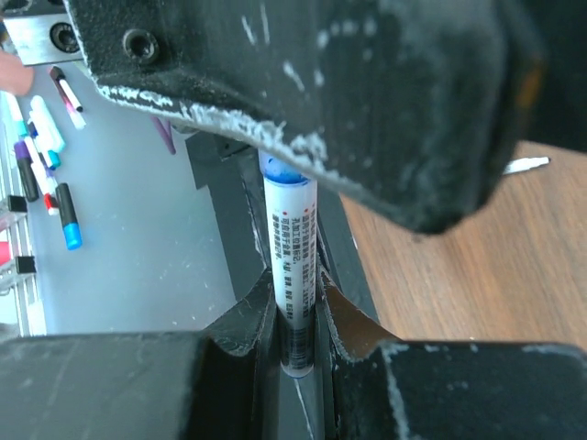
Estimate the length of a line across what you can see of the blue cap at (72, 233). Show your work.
True span ≈ 3.7 cm
Edges: (70, 224), (75, 248)
Apparent span = sqrt((75 - 70)^2 + (248 - 224)^2) = 25 px
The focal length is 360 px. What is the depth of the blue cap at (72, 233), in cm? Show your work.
Depth = focal length * true span / apparent span = 360 * 3.7 / 25 = 53.3 cm
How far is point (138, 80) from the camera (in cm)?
7.0
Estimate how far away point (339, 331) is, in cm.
8.0
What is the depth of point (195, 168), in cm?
42.7
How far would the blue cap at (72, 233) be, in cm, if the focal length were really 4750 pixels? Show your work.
Depth = focal length * true span / apparent span = 4750 * 3.7 / 25 = 703.0 cm
